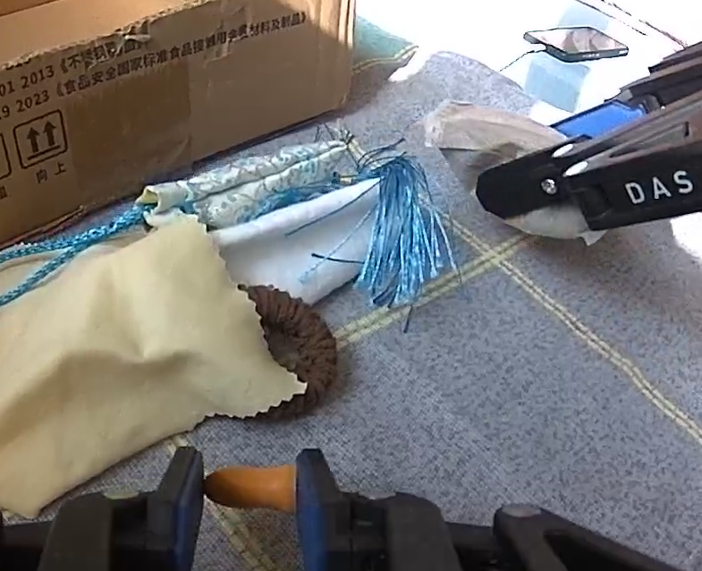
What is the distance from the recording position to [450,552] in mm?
81

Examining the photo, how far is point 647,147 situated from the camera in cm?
16.1

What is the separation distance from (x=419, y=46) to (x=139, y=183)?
0.744 ft

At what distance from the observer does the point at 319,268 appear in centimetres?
23.2

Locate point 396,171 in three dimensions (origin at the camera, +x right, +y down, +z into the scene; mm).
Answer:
(17, -42, 244)

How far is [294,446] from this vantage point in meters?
0.197

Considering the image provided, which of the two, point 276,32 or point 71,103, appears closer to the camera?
point 71,103

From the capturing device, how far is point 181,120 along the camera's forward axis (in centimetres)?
26.6

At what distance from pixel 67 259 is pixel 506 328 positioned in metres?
0.160

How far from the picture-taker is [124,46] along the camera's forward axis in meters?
0.225

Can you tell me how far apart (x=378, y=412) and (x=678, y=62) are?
0.179m

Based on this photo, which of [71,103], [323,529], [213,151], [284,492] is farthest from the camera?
[213,151]

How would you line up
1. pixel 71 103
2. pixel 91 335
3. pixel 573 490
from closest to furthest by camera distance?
1. pixel 91 335
2. pixel 573 490
3. pixel 71 103

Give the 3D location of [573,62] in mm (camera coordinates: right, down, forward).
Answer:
(274, -265, 741)

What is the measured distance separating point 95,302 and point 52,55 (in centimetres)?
9.5

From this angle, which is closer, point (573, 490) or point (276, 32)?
point (573, 490)

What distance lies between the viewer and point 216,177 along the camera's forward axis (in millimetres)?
219

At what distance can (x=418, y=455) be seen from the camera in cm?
20.0

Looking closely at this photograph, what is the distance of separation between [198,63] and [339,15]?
0.254 ft

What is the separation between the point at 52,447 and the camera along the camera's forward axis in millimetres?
170

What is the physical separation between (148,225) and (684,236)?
0.252m

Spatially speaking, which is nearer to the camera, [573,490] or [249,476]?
[249,476]

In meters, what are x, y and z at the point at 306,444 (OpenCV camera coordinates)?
(-0.013, 0.048, 0.198)
